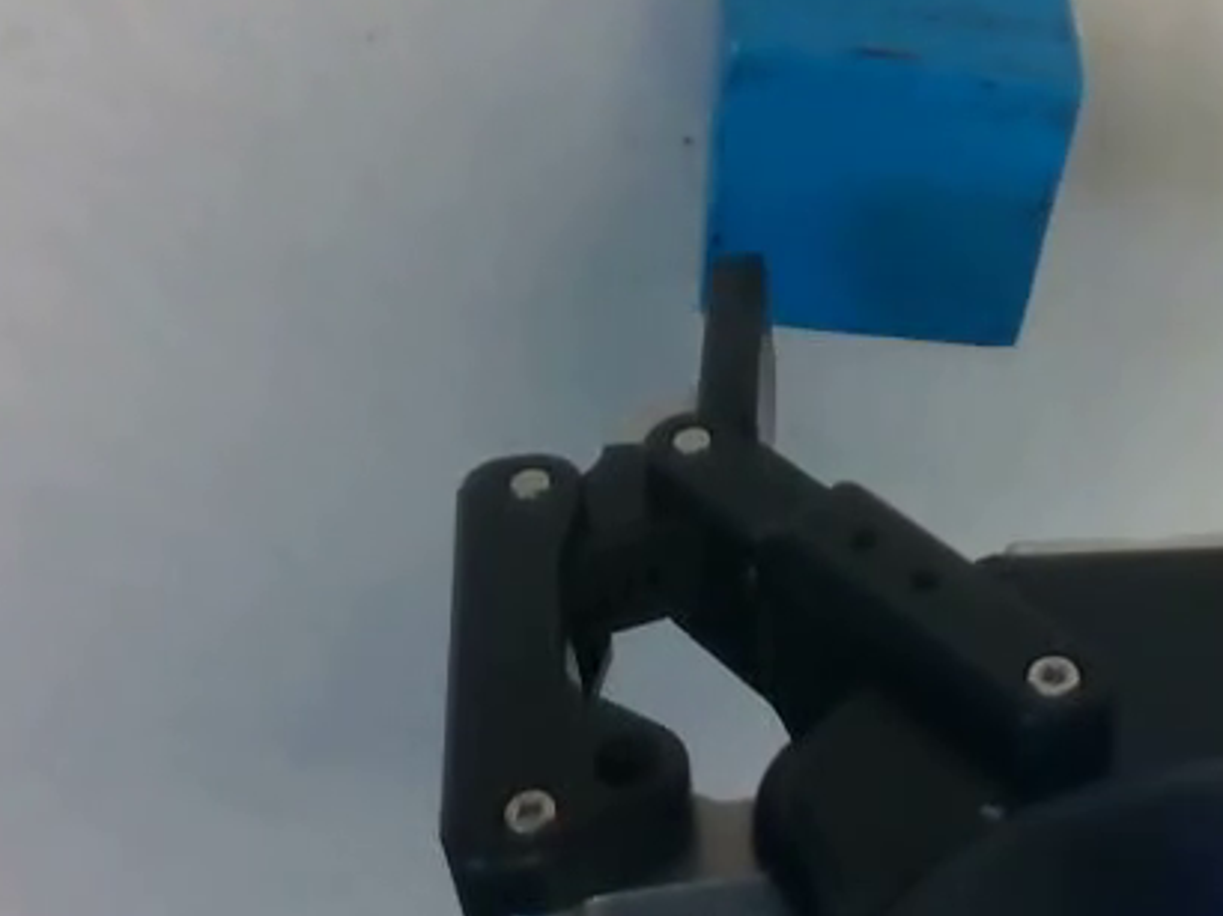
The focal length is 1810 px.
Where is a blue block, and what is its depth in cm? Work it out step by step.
Location: (893, 105)
Edge pixels: (721, 91), (1074, 122)
Apparent size = sqrt((1074 - 721)^2 + (122 - 91)^2) = 354 px
True size: about 4.9 cm
Depth = focal length * true size / apparent size = 1810 * 4.9 / 354 = 25.1 cm
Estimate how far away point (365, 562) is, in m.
0.39
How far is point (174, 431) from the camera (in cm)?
36.2
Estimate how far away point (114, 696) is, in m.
0.43
